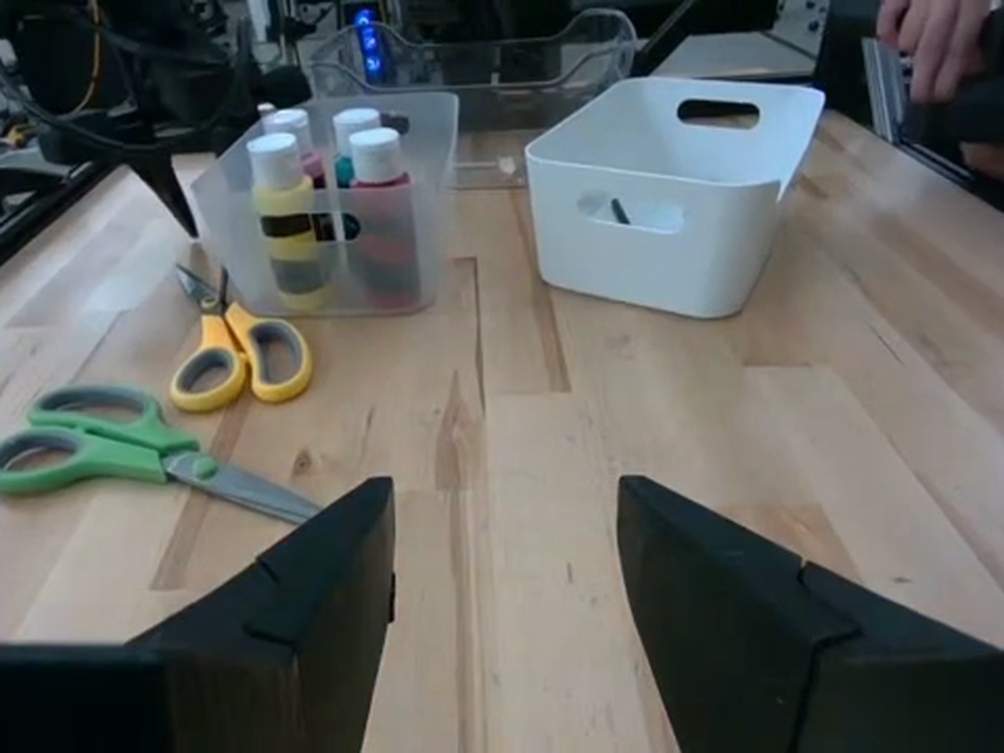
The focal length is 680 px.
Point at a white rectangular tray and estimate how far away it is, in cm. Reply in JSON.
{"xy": [672, 189], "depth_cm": 33.5}
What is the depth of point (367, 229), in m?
0.359
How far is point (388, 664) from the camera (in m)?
0.227
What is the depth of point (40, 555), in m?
0.277
